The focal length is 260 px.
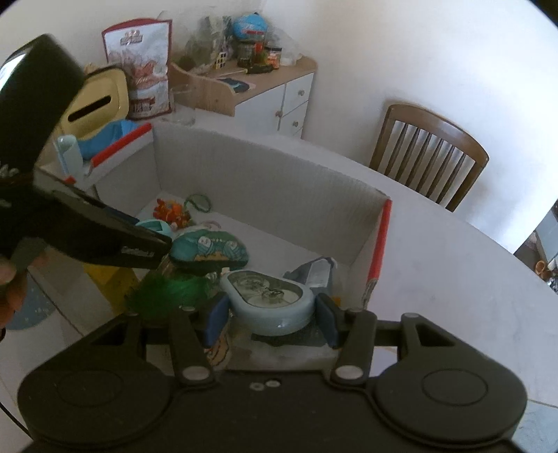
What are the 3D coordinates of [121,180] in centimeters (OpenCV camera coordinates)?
(-17.3, -6.5, 25.4)

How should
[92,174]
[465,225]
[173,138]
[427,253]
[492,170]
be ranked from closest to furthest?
[92,174], [173,138], [427,253], [465,225], [492,170]

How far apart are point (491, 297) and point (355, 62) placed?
94.2 centimetres

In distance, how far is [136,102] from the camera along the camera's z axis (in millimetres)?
446

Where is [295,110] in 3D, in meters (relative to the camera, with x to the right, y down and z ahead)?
(0.085, -0.482, 0.907)

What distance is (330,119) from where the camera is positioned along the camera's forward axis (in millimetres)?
1031

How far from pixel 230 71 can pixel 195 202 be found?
611 mm

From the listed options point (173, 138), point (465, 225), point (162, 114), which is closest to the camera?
point (173, 138)

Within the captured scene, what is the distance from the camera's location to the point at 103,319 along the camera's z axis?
0.692 feet

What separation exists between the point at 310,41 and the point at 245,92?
548mm

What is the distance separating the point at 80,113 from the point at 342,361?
1.728ft

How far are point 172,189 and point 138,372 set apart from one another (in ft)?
1.010

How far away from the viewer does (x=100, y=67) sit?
31.3 cm

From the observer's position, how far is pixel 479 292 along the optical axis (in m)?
0.291

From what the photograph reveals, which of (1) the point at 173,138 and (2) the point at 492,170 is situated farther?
(2) the point at 492,170

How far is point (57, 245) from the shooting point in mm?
88

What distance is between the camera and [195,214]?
0.315m

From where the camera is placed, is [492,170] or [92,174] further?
[492,170]

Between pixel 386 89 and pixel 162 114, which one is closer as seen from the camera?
pixel 162 114

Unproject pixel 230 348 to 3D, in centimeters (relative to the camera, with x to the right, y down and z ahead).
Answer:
(-2.9, 7.5, 16.2)

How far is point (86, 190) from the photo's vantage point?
207 millimetres

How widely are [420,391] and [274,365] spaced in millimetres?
124

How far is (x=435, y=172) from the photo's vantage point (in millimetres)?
897
